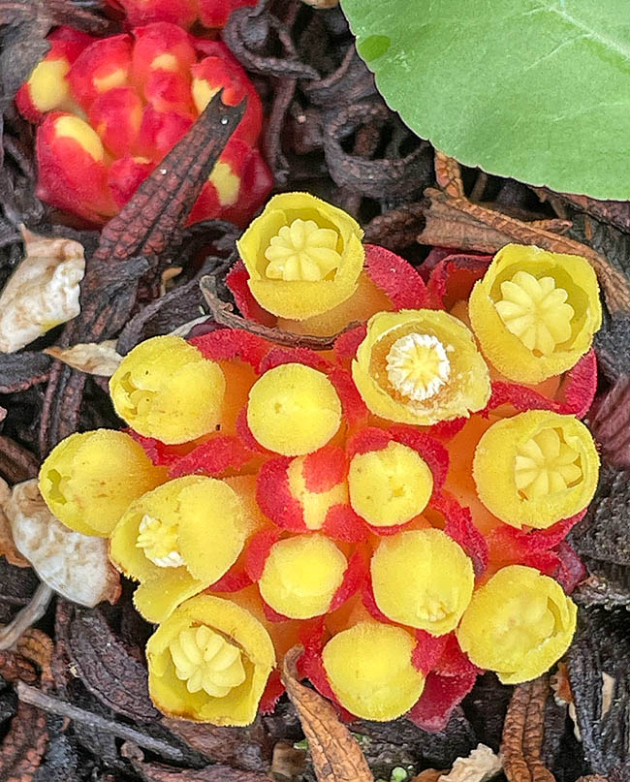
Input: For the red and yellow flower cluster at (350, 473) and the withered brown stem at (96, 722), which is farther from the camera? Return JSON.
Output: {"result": "withered brown stem"}
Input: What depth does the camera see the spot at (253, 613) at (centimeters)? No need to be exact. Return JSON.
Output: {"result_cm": 12}
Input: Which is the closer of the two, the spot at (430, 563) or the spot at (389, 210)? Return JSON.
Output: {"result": "spot at (430, 563)"}
